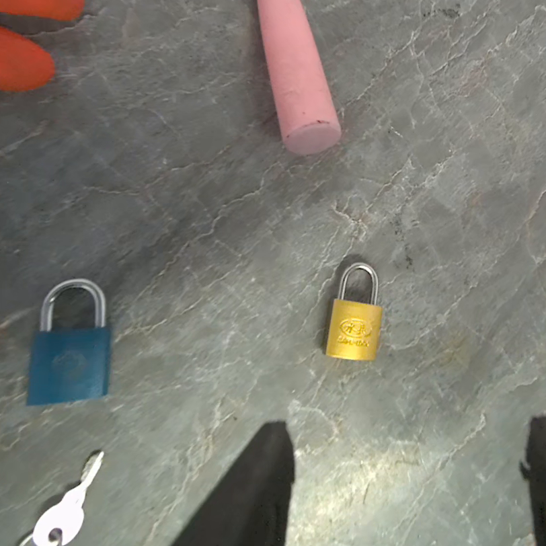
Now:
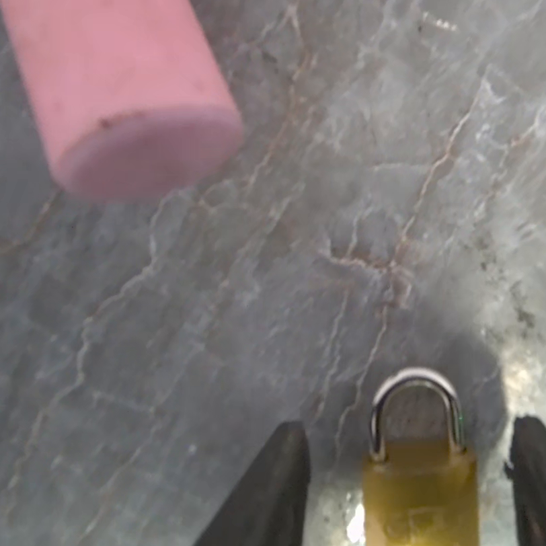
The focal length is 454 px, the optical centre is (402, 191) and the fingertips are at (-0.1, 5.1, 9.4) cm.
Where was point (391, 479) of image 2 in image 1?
[345, 304]
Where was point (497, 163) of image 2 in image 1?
[408, 192]
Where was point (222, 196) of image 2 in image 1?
[296, 171]
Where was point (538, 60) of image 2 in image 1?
[430, 158]
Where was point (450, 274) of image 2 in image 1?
[382, 232]
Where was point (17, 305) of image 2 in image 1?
[194, 190]
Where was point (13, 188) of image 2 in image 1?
[208, 140]
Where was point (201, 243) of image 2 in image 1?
[283, 187]
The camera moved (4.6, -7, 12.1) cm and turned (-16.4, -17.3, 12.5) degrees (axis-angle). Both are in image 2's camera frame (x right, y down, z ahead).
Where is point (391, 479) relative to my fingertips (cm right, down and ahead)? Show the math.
In image 1: (345, 304)
Lens distortion: small
Without the rotation = (345, 304) rotated by (16.4, 17.3, -12.5) degrees = (494, 167)
Parallax in y = 167 - 479 = -312 px
Pixels from centre = 167 - 191 = -24 px
Depth = (focal length · move down - pixels from centre · move ahead) / parallax = (454 · (-7) - (-24) · 12.1) / (-312) = (-3178 - (-290.4)) / (-312) = -2887.6 / (-312) = 9.3 cm
Right of the camera ≈ -0.2 cm
Down from the camera ≈ 5.5 cm
Offset = (right, down, depth) - fingertips = (-0.2, 5.5, 9.3) - (-0.1, 5.1, 9.4) = (-0.1, 0.4, -0.1) cm
Between the fingers? yes
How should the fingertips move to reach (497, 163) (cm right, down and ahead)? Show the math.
In image 1: (408, 192)
Lens distortion: small
Without the rotation = (408, 192) rotated by (16.4, 17.3, -12.5) degrees = (538, 37)
Parallax in y = 37 - 163 = -126 px
Pixels from centre = 37 - 191 = -154 px
Depth = (focal length · move down - pixels from centre · move ahead) / parallax = (454 · (-7) - (-154) · 12.1) / (-126) = (-3178 - (-1863.4)) / (-126) = -1314.6 / (-126) = 10.4 cm
Right of the camera = (x - centre x) · depth / focal length = (497 - 402) · 10.4 / 454 = 2.2 cm
Down from the camera = (y - centre y) · depth / focal length = (163 - 191) · 10.4 / 454 = -0.6 cm
Offset = (right, down, depth) - fingertips = (2.2, -0.6, 10.4) - (-0.1, 5.1, 9.4) = (2.3, -5.7, 1.0) cm
Between the fingers? no
